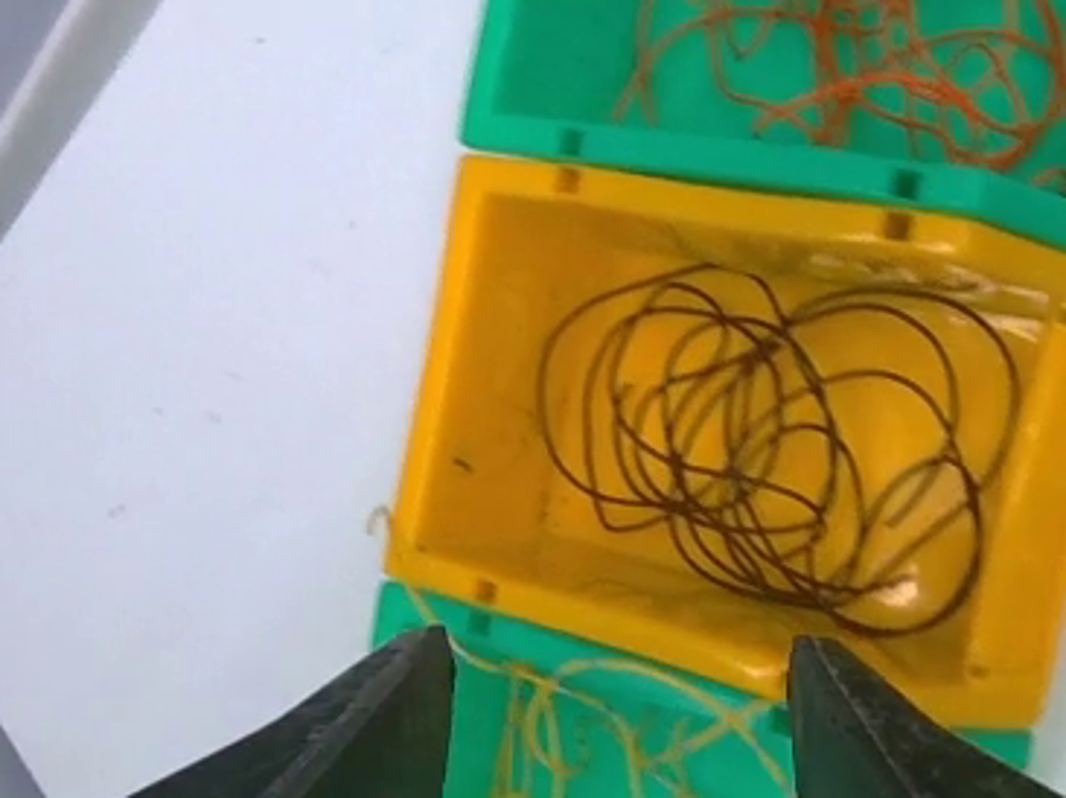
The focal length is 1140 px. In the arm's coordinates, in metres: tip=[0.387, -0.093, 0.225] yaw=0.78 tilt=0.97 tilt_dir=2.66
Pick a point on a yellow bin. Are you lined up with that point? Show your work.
Yellow bin: pixel (508, 534)
Spot straight below the gripper: (918, 591)
Error right in the image: about -0.121 m
Error up in the image: about 0.017 m
Image right, in the arm's axes = (cos(yaw), sin(yaw)) = (cos(0.78), sin(0.78)) = (0.711, 0.703)
Image up, in the arm's axes = (-sin(yaw), cos(yaw)) = (-0.703, 0.711)
Move = error right * image right + error up * image up = -0.121 * (0.711, 0.703) + 0.017 * (-0.703, 0.711) = (-0.098, -0.073) m
Target = tip + move = (0.387, -0.093) + (-0.098, -0.073) = (0.289, -0.166) m
Length of the move = sqrt((-0.098)^2 + (-0.073)^2) = 0.122 m
Lined up (within 0.02 m)? 0.122 >= 0.02, so no
